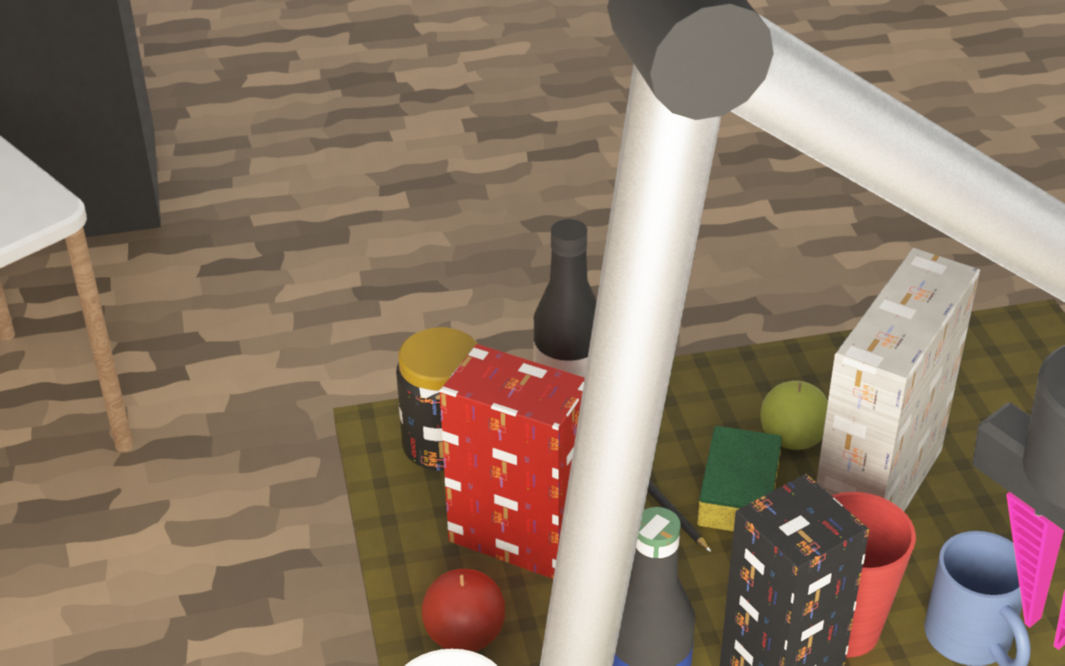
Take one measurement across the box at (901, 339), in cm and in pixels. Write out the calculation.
Actual size ≈ 20.6 cm
Endpoints: (869, 493), (920, 250)
Size in pixels = √((920 − 869)² + (493 − 250)²) = 248 px
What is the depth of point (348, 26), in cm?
361.8
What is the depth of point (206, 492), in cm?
249.2
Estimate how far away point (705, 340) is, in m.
2.764
